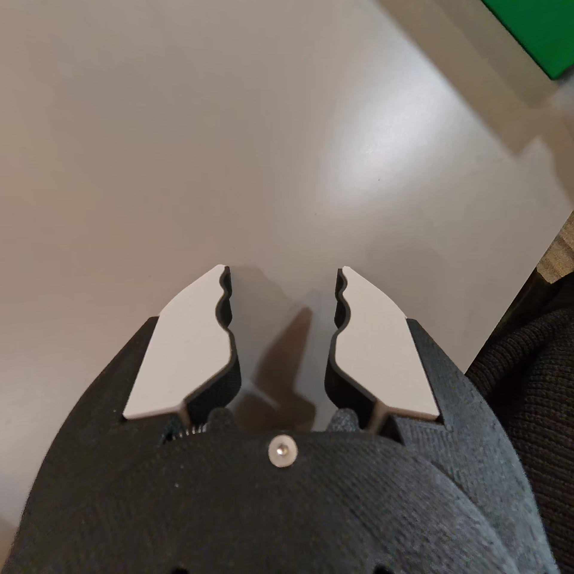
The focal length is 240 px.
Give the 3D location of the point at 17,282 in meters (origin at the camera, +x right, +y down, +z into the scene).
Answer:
(-0.137, -0.002, 0.122)

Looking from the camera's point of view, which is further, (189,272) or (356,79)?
(356,79)

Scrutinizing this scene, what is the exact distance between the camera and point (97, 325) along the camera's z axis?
12.7 centimetres

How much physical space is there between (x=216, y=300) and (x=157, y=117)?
0.141m

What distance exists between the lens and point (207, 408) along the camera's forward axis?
6.7 cm

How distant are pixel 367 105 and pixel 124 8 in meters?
0.189

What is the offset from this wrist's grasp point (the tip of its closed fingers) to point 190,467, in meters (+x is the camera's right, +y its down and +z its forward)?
(-0.017, 0.045, -0.097)

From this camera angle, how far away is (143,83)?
0.525 ft

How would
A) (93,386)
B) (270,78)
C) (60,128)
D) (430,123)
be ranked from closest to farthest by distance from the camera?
(93,386) < (60,128) < (270,78) < (430,123)

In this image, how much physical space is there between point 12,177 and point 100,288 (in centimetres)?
7.7

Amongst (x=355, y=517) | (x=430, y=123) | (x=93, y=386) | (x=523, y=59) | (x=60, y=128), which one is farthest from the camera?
(x=523, y=59)

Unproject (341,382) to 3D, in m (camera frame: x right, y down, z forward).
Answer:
(0.016, 0.028, 0.070)

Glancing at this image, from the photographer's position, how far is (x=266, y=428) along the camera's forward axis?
5.35 inches

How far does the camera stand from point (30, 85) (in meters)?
0.143

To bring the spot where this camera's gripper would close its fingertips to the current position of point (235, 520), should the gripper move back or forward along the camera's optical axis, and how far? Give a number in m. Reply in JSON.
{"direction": "back", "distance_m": 0.103}

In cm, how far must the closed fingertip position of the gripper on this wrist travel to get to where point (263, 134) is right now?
10.7

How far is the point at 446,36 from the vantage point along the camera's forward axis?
0.802ft

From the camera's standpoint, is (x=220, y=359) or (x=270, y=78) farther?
(x=270, y=78)

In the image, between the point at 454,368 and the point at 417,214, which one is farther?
the point at 417,214

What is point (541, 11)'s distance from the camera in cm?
24.6

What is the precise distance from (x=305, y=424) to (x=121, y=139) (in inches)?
8.13

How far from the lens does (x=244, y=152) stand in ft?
0.551

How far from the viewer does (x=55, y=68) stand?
149mm

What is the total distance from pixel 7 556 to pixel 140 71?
0.266 meters

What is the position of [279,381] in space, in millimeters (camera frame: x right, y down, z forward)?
(-5, 56, 143)

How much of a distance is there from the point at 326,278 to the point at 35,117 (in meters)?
0.198

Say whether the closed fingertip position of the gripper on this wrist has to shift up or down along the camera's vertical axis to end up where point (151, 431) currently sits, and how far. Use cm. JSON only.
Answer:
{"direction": "down", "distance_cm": 4.3}
